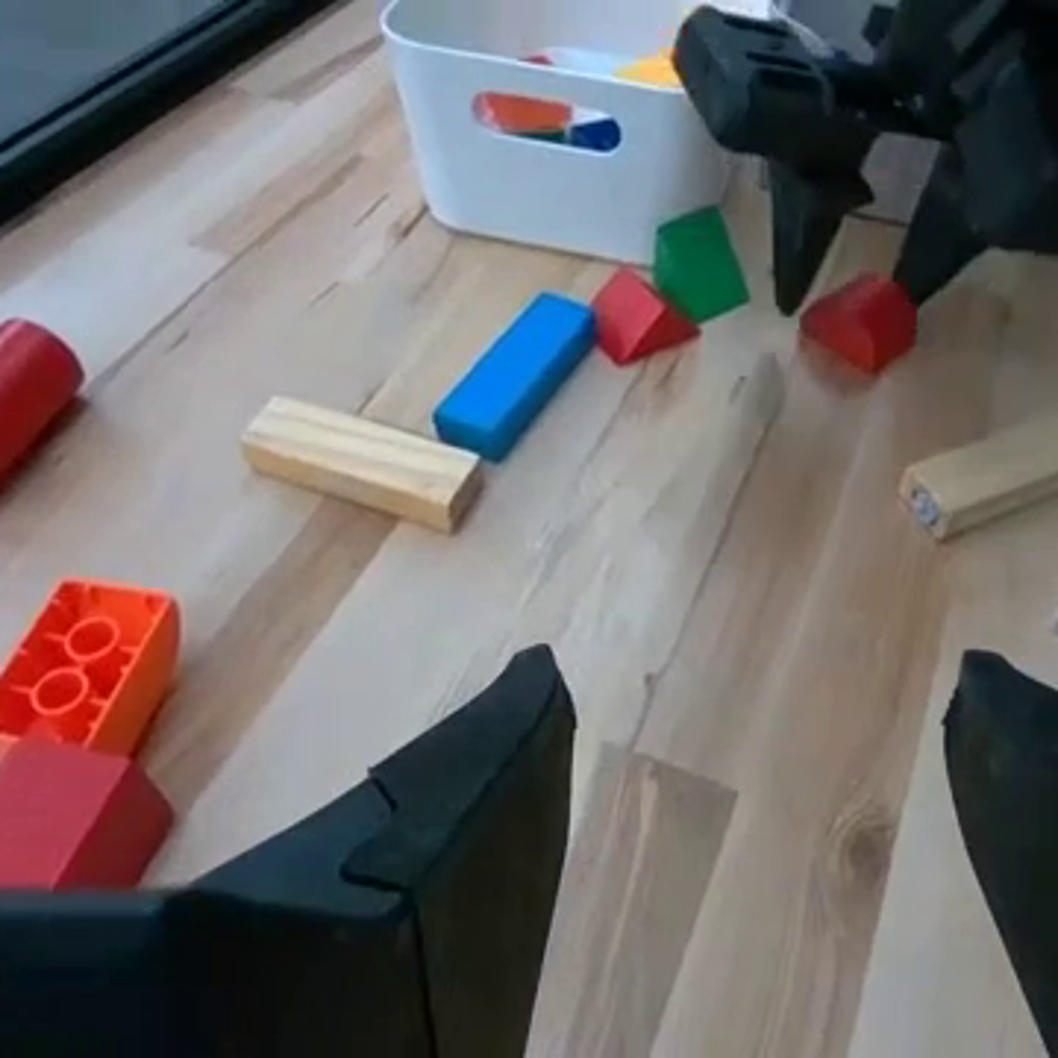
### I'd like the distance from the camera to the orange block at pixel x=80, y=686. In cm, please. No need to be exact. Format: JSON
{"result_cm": 25}

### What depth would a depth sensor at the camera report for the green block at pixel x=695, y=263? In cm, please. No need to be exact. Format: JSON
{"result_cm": 38}

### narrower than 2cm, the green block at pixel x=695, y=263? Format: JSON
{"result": false}

